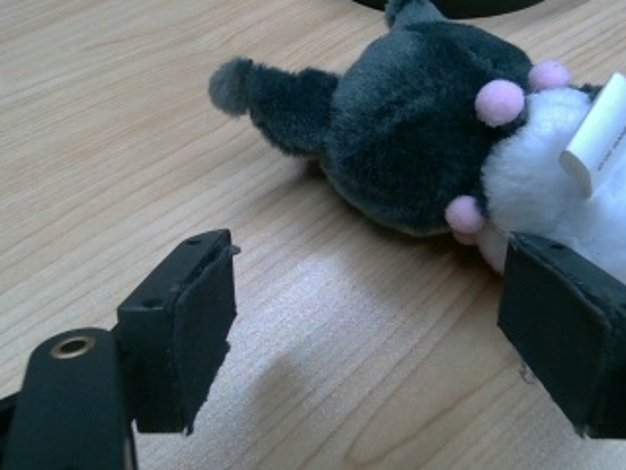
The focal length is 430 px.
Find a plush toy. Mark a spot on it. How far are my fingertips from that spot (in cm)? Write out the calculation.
Where the fingertips would meet: at (363, 263), depth ≈ 11.4 cm
Plush toy: at (435, 132), depth ≈ 11.1 cm
Ahead = object depth − fingertip depth = 11.1 − 11.4 = -0.3 cm
Right of the fingertips ≈ 1.9 cm
Down from the fingertips ≈ -3.4 cm
Distance = √(ahead² + right² + down²) = √((-0.3)² + 1.9² + (-3.4)²) = 3.9 cm
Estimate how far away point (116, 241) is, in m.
0.15
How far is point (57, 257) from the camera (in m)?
0.14
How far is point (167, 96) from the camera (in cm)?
18.9
